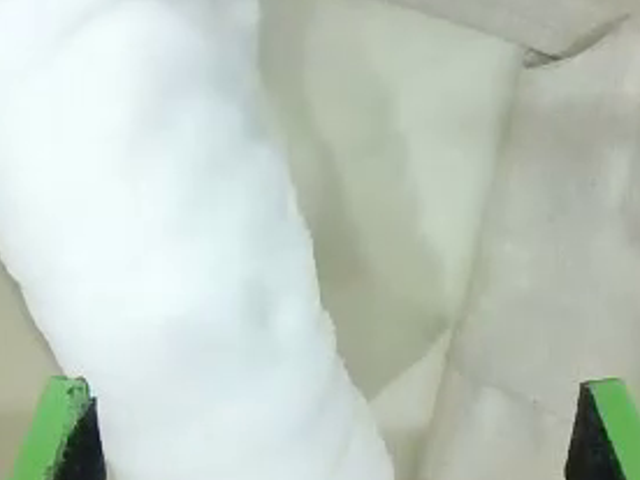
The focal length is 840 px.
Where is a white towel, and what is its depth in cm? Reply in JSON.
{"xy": [86, 12], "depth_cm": 16.6}
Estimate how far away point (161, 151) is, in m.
0.179
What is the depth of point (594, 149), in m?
0.259
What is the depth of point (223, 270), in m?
0.194
